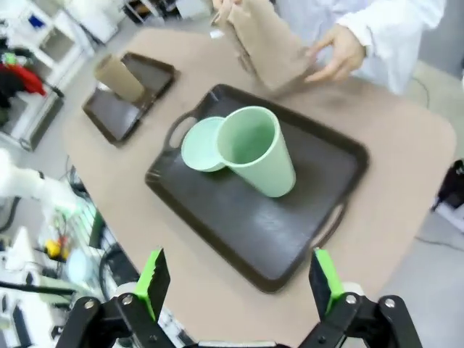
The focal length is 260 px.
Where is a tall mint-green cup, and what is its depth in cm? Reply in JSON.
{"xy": [250, 141], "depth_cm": 39.2}
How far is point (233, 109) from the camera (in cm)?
55.9
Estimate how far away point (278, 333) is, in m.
0.372
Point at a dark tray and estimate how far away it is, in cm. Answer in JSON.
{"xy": [262, 233], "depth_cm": 44.0}
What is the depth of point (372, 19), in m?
0.351
